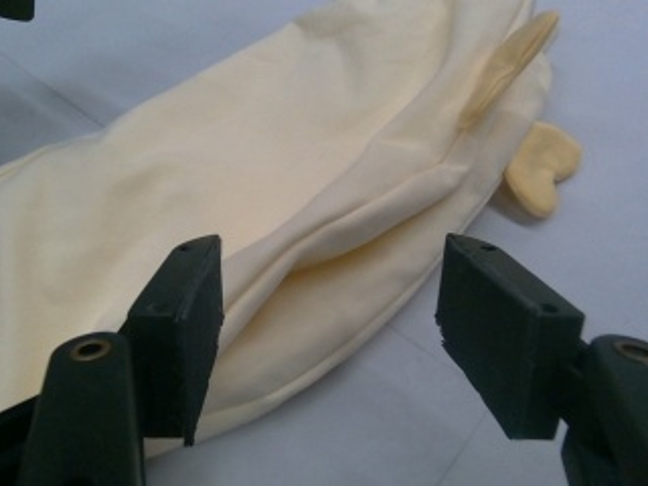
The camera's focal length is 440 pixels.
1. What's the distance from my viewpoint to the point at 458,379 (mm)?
roughly 148 millimeters
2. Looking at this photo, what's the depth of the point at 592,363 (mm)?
roughly 67 millimeters
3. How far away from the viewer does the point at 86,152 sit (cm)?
roughly 19.0 centimeters
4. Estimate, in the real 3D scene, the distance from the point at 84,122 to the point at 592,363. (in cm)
roughly 27.9 centimeters
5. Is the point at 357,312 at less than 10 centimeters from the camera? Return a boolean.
false
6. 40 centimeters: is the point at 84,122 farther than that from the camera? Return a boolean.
false
